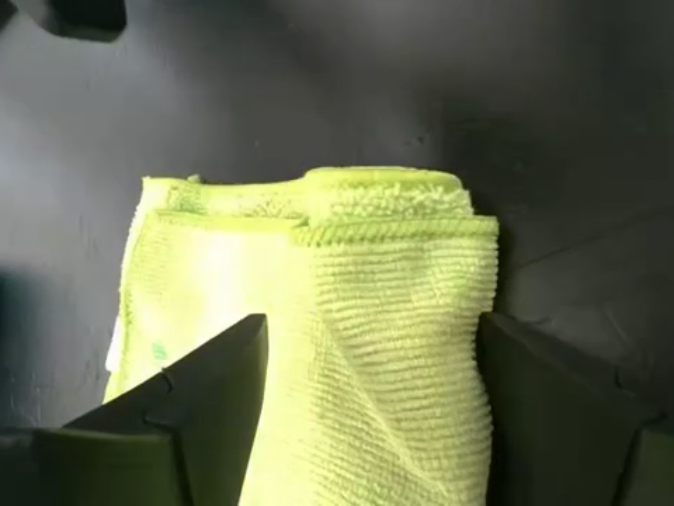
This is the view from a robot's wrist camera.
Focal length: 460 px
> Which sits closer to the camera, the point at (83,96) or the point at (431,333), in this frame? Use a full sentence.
Between the point at (83,96) and the point at (431,333), the lens is nearest to the point at (431,333).
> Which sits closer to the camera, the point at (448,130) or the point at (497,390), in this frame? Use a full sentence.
Between the point at (448,130) and the point at (497,390), the lens is nearest to the point at (497,390).
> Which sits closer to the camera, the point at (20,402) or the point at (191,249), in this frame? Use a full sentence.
Between the point at (20,402) and the point at (191,249), the lens is nearest to the point at (191,249).
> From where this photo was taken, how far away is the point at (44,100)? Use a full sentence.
The point at (44,100) is at a depth of 31.9cm.
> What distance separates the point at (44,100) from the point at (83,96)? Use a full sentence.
Between the point at (44,100) and the point at (83,96), the distance is 6.3cm.
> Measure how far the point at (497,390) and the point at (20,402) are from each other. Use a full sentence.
Measured point to point, the point at (497,390) and the point at (20,402) are 24.0cm apart.
